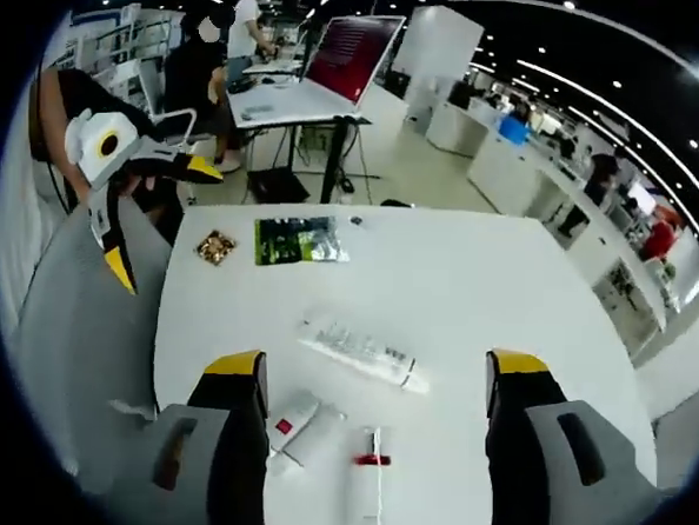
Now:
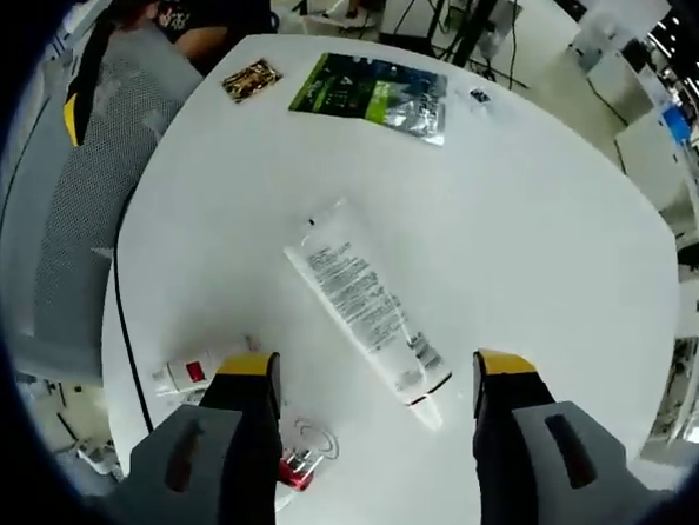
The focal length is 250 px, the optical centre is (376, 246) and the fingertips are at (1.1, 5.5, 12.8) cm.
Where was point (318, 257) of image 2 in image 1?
[320, 335]
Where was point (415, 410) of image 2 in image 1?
[408, 384]
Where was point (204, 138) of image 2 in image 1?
[204, 294]
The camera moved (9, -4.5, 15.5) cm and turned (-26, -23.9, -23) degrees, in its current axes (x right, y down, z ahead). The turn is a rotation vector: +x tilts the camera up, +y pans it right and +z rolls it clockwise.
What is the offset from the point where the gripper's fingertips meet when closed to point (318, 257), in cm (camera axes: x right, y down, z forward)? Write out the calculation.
Same point in image 1: (320, 335)
Lens distortion: too large to triangulate
Depth by eye ~ 17.8 cm
Right of the camera = (x - centre x) * depth / focal length = (318 - 376) * 17.8 / 250 = -4.1 cm
Down from the camera = (y - centre y) * depth / focal length = (257 - 246) * 17.8 / 250 = 0.8 cm
Offset = (right, down, depth) - fingertips = (-4.1, 0.8, 17.8) - (1.1, 5.5, 12.8) = (-5.2, -4.7, 5.0) cm
Would the fingertips close on that exact spot? no
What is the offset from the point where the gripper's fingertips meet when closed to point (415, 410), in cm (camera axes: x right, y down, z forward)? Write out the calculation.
Same point in image 1: (408, 384)
Lens distortion: significant, but it mostly cancels in the depth
Corrected for the turn = (408, 384) rotated by (26, 23.9, 23) degrees = (476, 289)
Parallax in y = 289 - 410 = -121 px
Pixels from centre = 289 - 246 = 43 px
Depth = (focal length * move down - pixels from centre * move ahead) / parallax = (250 * (-4.5) - 43 * 15.5) / (-121) = (-1125 - 666.5) / (-121) = -1791.5 / (-121) = 14.8 cm
Right of the camera ~ 2.8 cm
Down from the camera ~ 11.7 cm
Offset = (right, down, depth) - fingertips = (2.8, 11.7, 14.8) - (1.1, 5.5, 12.8) = (1.7, 6.2, 2.0) cm
Would the fingertips close on that exact spot? no
